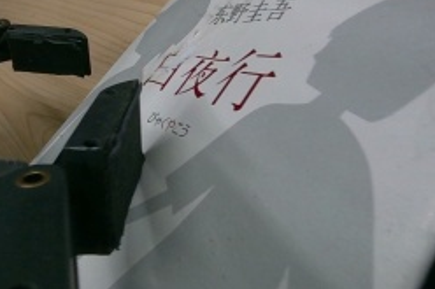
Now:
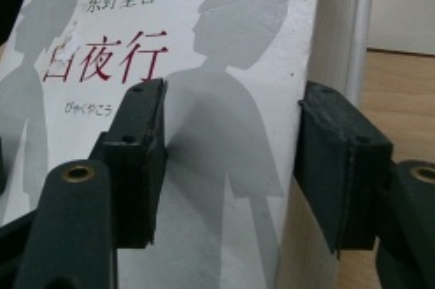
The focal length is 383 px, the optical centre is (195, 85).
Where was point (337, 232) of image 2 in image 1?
on the gripper
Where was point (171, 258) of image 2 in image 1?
out of view
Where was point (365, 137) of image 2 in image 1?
on the gripper
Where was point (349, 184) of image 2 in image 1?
on the gripper
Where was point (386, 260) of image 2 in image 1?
on the gripper
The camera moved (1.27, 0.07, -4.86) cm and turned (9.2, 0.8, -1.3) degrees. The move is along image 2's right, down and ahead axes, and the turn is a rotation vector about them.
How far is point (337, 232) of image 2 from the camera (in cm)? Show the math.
Match in image 1: it moves with the camera, so can't triangulate
Depth by eye ~ 7.0 cm
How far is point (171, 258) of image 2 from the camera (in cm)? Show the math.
Match in image 1: out of view, so can't triangulate
Depth by eye ~ 8.7 cm
